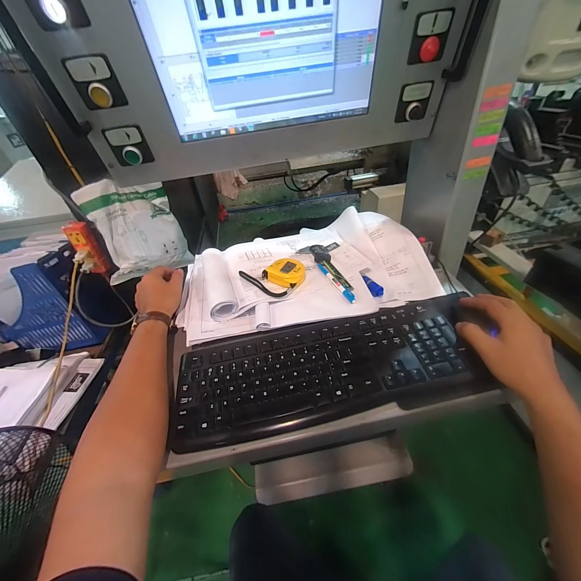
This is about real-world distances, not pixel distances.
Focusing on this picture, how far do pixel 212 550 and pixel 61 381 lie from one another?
3.087 ft

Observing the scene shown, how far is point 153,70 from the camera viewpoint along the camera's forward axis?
1.229 ft

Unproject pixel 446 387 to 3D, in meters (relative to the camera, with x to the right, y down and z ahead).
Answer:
(0.214, 0.133, 0.354)

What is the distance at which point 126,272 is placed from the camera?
69.3cm

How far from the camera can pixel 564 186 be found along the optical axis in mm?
1864

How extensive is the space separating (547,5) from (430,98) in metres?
1.27

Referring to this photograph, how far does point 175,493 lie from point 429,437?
115.4 cm

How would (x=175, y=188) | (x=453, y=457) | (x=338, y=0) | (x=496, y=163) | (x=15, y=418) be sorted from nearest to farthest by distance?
(x=338, y=0)
(x=496, y=163)
(x=15, y=418)
(x=453, y=457)
(x=175, y=188)

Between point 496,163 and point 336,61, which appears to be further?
point 496,163

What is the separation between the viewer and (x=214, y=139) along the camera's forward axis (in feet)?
1.51

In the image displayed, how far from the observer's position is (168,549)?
3.471 ft

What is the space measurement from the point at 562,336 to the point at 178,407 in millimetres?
1326

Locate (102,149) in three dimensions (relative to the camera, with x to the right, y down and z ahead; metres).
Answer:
(-0.316, -0.237, 0.432)

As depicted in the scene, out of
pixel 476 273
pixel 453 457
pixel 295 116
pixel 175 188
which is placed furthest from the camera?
pixel 175 188

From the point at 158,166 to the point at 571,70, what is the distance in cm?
183.7

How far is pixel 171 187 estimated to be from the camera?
1.83 m

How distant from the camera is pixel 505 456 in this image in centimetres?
90.4

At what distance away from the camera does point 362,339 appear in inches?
16.09

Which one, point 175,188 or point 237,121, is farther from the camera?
point 175,188

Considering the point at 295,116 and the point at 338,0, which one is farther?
the point at 295,116

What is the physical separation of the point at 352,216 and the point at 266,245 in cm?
22.9

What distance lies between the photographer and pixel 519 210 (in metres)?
1.88

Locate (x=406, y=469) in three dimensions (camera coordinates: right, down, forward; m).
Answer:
(0.487, 0.751, 1.080)
